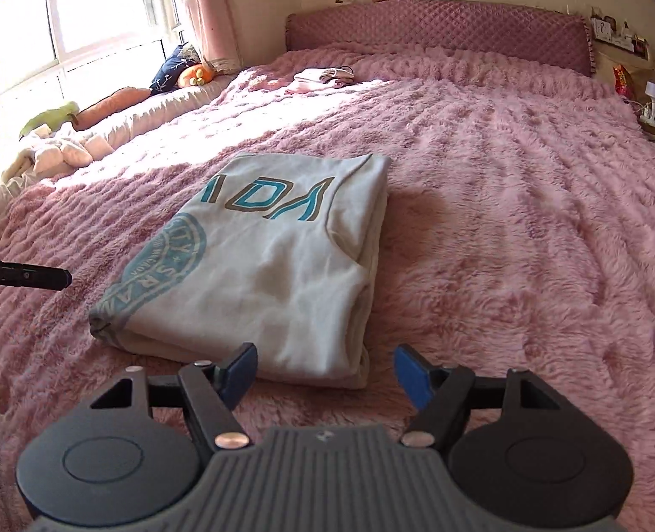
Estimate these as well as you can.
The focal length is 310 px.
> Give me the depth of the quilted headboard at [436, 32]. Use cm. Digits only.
143
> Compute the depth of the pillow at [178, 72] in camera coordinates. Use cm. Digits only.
147
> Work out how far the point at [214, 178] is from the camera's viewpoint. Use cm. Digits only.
40
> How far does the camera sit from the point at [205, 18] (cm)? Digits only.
125
